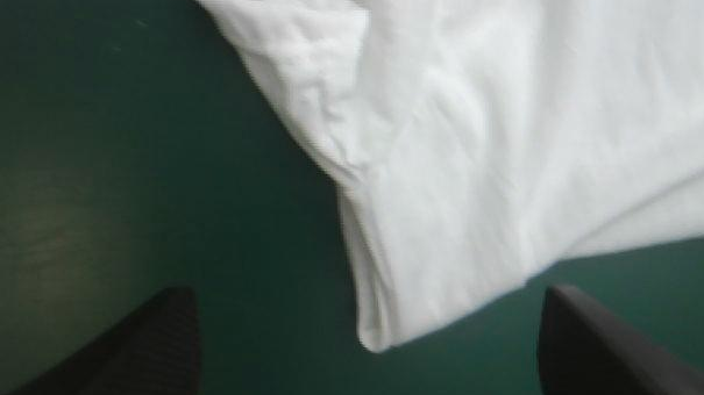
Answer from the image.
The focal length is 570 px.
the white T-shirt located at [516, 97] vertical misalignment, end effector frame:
2 cm up
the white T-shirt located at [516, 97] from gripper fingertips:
14 cm
